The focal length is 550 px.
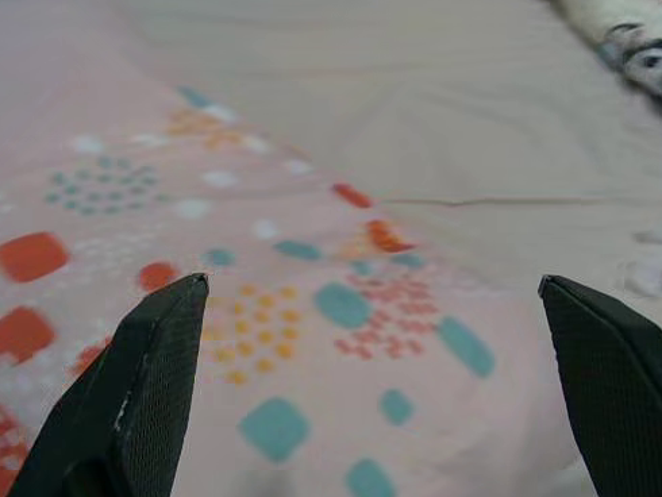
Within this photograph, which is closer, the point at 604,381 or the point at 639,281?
the point at 604,381

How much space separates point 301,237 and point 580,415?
247 mm

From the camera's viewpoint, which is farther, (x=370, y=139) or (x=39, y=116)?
(x=370, y=139)

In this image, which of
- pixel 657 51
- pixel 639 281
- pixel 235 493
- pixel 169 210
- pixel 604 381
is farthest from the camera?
pixel 657 51

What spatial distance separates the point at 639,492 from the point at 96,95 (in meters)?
0.389

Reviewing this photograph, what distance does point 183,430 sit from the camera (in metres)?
0.095

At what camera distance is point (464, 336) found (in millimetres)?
307

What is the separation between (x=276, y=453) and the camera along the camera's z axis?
246 mm

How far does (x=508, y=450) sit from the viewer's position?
0.933 feet

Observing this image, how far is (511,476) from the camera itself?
0.284m

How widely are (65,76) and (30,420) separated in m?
0.252

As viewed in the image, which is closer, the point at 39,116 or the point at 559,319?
the point at 559,319

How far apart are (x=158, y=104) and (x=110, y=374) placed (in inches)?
13.68

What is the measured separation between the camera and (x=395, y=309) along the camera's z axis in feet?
0.996

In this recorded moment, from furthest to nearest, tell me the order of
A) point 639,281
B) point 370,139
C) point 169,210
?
point 370,139, point 639,281, point 169,210

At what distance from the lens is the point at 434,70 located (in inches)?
30.15

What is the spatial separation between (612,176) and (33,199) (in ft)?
2.013

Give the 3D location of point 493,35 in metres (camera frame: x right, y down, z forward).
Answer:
(0.251, -0.329, 0.833)

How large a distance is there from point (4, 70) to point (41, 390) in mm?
251

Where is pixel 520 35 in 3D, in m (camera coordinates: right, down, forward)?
(0.296, -0.332, 0.841)

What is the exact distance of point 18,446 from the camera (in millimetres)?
235

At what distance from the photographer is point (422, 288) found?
0.324m

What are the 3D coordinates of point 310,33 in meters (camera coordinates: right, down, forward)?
(-0.030, -0.311, 0.776)
